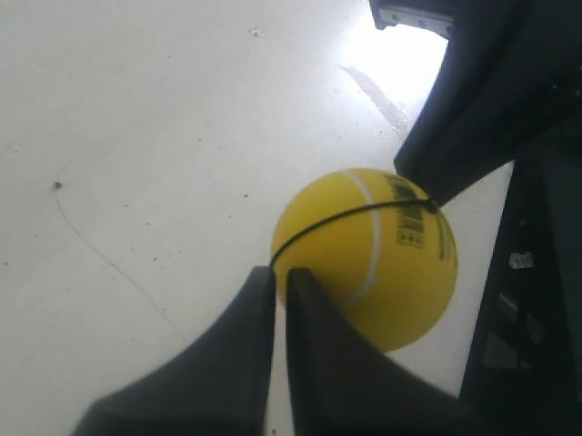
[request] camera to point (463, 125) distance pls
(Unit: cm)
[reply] Approximately 14.6 cm.
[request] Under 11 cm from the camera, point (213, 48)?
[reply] No.
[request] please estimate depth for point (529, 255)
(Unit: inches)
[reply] I'd say 12.6 in.
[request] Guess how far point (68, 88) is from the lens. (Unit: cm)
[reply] 22.2 cm from the camera.
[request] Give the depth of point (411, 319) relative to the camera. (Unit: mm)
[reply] It's roughly 125 mm from the lens.
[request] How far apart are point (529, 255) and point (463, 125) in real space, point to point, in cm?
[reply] The distance is about 21.7 cm.
